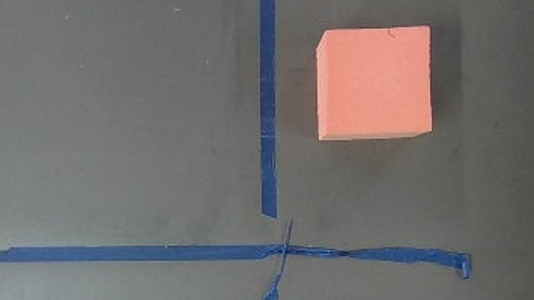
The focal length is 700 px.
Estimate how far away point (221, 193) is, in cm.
46.6
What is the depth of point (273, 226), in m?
0.468
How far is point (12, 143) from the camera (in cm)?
46.2
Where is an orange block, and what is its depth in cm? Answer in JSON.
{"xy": [373, 70], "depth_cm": 40.3}
